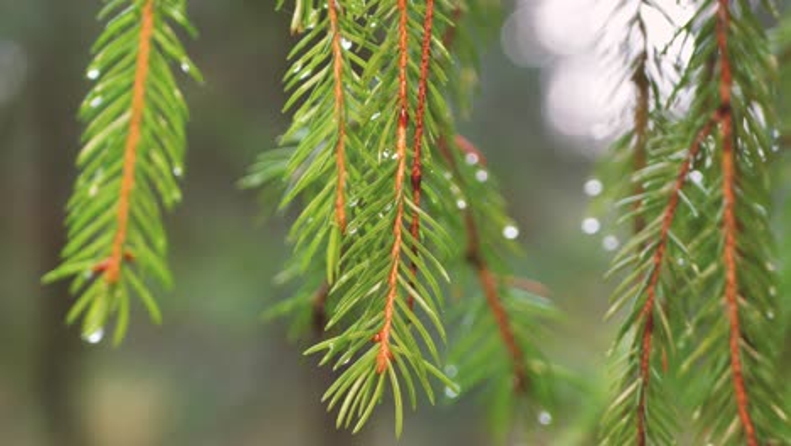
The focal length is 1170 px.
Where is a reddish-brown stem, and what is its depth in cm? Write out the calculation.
Position in the image: (489, 276)
Edge pixels: (445, 141), (523, 391)
Apparent span = √((523 − 445)² + (391 − 141)²) = 262 px
Real span ≈ 10.5 cm
Distance from the camera = focal length × real span ÷ apparent span = 1170 × 10.5 ÷ 262 = 46.9 cm
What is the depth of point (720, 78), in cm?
35.5
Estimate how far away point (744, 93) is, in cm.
35.7
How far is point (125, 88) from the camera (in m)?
0.318
